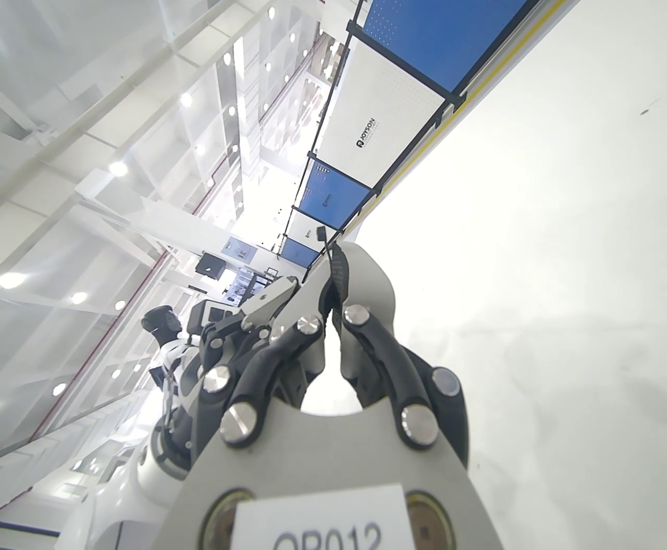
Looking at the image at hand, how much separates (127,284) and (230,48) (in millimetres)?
6653

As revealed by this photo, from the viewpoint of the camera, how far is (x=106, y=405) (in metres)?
6.304

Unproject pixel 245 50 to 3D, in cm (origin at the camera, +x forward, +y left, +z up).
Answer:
(599.5, 239.9, 541.7)

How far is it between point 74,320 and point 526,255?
8313mm

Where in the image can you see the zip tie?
(321, 233)

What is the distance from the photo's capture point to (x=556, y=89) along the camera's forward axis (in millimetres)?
223

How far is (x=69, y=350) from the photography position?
5.500 m

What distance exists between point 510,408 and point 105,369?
369.67 inches

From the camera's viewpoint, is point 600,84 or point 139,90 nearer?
point 600,84

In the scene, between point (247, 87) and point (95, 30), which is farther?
point (247, 87)

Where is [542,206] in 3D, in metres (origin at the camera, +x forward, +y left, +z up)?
(0.185, -0.160, 0.043)

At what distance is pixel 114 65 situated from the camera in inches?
172.56

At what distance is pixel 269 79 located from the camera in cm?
726.4

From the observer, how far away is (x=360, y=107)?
93.98 inches

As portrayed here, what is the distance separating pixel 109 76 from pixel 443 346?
23.297 feet

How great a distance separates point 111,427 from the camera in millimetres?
6174

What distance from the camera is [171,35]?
494.2 centimetres

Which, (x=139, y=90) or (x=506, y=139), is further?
(x=139, y=90)
